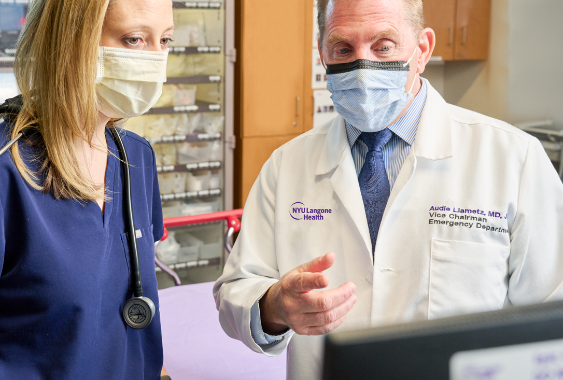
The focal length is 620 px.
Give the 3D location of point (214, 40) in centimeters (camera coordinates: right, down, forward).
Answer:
(-49, -109, 443)

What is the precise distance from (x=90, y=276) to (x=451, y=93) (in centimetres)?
551

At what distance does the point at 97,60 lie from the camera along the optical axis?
1.17 meters

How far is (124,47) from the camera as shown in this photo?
1213 mm

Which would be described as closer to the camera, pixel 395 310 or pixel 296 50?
pixel 395 310

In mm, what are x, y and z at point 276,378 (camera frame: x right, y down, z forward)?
(-18, 640, 2113)

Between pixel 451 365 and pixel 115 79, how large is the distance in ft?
3.09

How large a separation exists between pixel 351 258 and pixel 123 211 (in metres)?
0.49

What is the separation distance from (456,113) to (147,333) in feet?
2.69

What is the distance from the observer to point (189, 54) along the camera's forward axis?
4282mm

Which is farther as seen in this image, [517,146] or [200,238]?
[200,238]

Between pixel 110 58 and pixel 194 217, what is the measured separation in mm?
1721

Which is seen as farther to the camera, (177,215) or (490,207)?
(177,215)

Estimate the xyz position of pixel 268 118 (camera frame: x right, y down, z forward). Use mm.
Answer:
(-96, -532, 4554)

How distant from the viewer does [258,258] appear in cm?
137

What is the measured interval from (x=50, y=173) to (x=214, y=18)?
354cm

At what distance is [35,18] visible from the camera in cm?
114

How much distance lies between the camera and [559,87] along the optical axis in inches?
226

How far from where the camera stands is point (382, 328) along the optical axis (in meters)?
0.46

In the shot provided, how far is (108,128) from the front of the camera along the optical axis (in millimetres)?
1357

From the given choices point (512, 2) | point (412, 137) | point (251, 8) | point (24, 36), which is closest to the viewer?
point (24, 36)

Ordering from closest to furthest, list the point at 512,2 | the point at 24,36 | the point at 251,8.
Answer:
the point at 24,36, the point at 251,8, the point at 512,2

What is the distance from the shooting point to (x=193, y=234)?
4.68m
